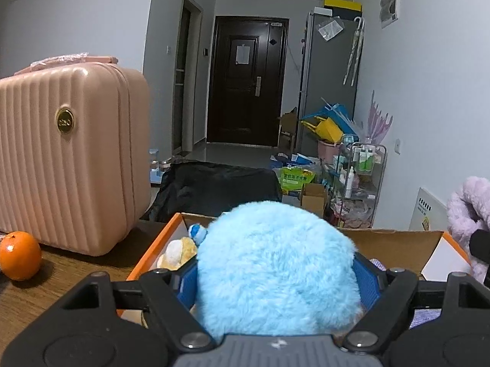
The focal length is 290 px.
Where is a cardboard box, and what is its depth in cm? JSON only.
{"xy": [314, 196], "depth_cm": 202.1}
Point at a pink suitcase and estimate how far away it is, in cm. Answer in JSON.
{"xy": [63, 136], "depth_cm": 23.6}
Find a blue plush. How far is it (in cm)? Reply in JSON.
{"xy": [276, 272], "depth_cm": 11.7}
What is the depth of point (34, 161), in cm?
24.3
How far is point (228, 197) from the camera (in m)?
1.107
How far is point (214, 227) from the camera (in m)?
0.137
